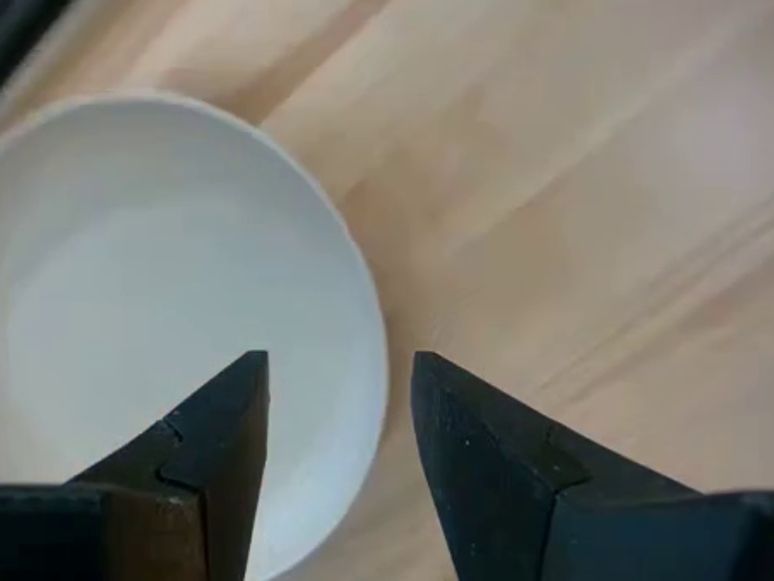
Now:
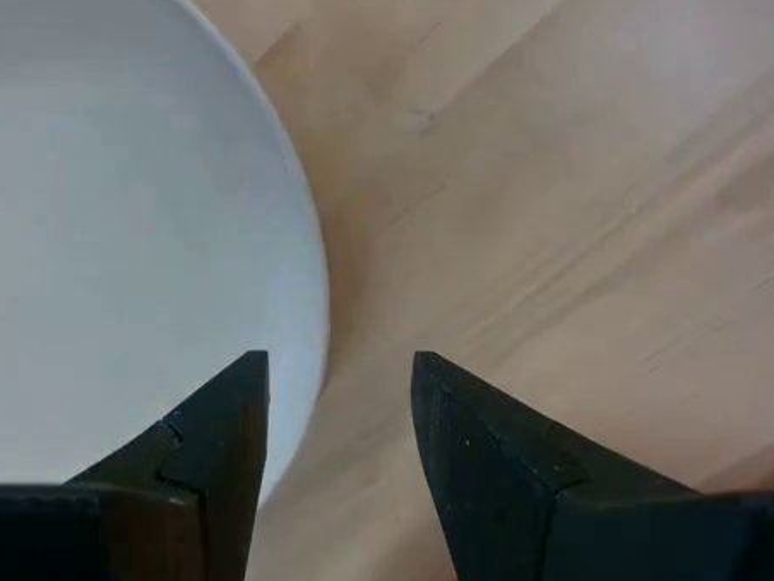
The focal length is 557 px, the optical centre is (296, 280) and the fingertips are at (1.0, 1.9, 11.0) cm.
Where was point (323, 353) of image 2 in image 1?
[381, 420]
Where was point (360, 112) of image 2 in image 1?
[418, 237]
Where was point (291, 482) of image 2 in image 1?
[346, 529]
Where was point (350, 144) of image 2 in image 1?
[409, 260]
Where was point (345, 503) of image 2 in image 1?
[391, 548]
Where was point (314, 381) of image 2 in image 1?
[372, 440]
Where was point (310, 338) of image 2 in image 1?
[371, 407]
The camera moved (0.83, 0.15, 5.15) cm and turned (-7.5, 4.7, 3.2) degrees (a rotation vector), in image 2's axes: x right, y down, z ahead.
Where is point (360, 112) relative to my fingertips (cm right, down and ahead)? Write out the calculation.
In image 1: (418, 237)
Lens distortion: small
Corrected for the turn = (418, 237) rotated by (7.5, -4.7, -3.2) degrees = (368, 158)
Shift in y = 158 - 112 = 46 px
Pixels from centre = 158 - 280 = -122 px
Depth = (focal length * move down - pixels from centre * move ahead) / shift = (557 * 0.15 - (-122) * 5.15) / 46 = (83.55 - (-628.3)) / 46 = 711.85 / 46 = 15.5 cm
Right of the camera = (x - centre x) * depth / focal length = (360 - 296) * 15.5 / 557 = 1.8 cm
Down from the camera = (y - centre y) * depth / focal length = (112 - 280) * 15.5 / 557 = -4.7 cm
Offset = (right, down, depth) - fingertips = (1.8, -4.7, 15.5) - (1.0, 1.9, 11.0) = (0.8, -6.6, 4.5) cm
Between the fingers? no
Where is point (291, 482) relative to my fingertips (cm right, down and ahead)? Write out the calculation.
In image 1: (346, 529)
Lens distortion: small
Corrected for the turn = (346, 529) rotated by (7.5, -4.7, -3.2) degrees = (310, 443)
Shift in y = 443 - 482 = -39 px
Pixels from centre = 443 - 280 = 163 px
Depth = (focal length * move down - pixels from centre * move ahead) / shift = (557 * 0.15 - 163 * 5.15) / (-39) = (83.55 - 839.45) / (-39) = -755.9 / (-39) = 19.4 cm
Right of the camera = (x - centre x) * depth / focal length = (291 - 296) * 19.4 / 557 = -0.2 cm
Down from the camera = (y - centre y) * depth / focal length = (482 - 280) * 19.4 / 557 = 7.0 cm
Offset = (right, down, depth) - fingertips = (-0.2, 7.0, 19.4) - (1.0, 1.9, 11.0) = (-1.2, 5.1, 8.4) cm
Between the fingers? no
